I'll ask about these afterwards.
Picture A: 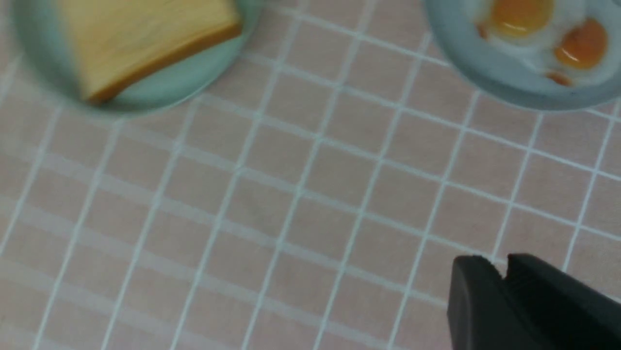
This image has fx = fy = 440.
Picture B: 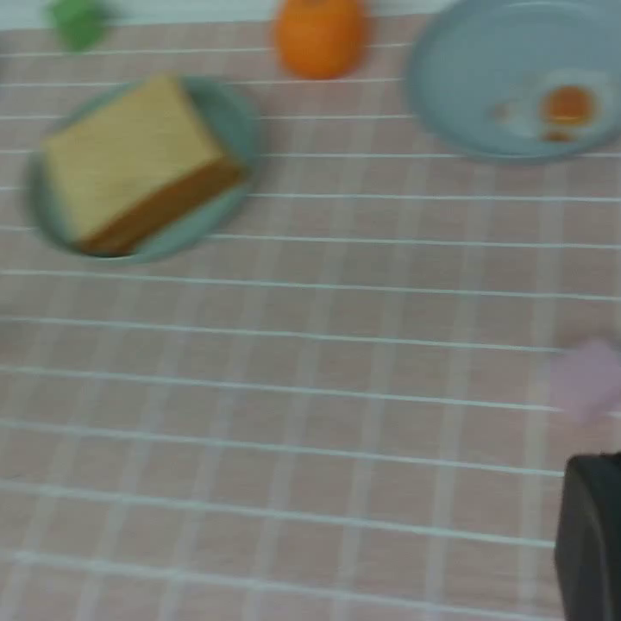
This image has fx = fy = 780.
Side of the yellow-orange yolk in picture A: right.
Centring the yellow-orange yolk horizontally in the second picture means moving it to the left.
